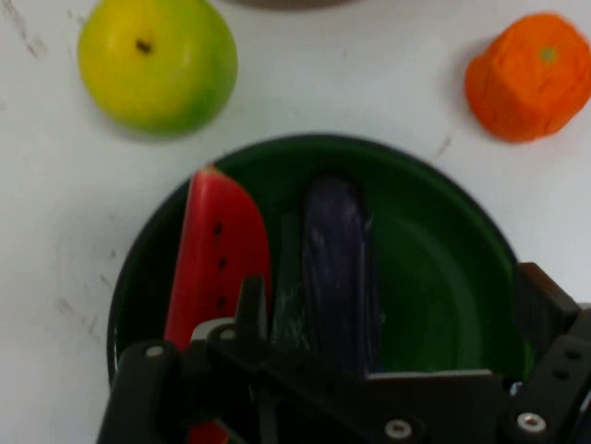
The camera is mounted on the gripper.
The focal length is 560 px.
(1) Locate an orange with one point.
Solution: x=526, y=73
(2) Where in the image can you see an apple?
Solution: x=156, y=61
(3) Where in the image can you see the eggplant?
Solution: x=337, y=260
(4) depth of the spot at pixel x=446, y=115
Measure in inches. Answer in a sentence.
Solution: From where the picture was taken, the spot at pixel x=446, y=115 is about 12.5 in away.
